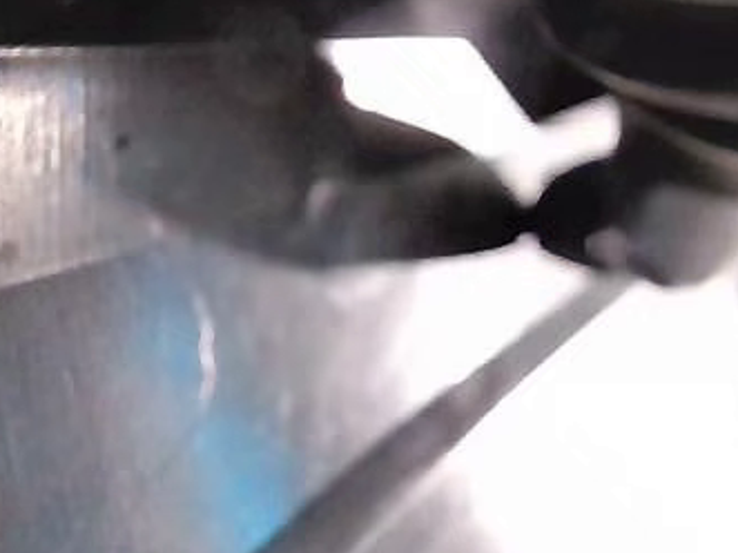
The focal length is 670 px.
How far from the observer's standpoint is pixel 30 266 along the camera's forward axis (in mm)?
72

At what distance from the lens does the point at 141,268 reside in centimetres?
8.2

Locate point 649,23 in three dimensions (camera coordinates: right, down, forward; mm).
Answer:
(34, -31, 89)

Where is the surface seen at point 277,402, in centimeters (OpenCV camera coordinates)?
(-1.3, 1.8, 9.8)

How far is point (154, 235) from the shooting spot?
0.084 meters

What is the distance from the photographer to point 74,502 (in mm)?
75

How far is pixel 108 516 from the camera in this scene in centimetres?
7.8

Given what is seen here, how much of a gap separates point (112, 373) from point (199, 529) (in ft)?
0.079

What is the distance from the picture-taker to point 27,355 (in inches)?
2.91

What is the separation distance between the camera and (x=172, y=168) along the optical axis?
0.087 m

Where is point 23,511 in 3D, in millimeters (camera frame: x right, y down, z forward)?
(-38, 26, 72)

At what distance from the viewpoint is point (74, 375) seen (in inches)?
3.00

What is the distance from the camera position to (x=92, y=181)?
0.078 metres
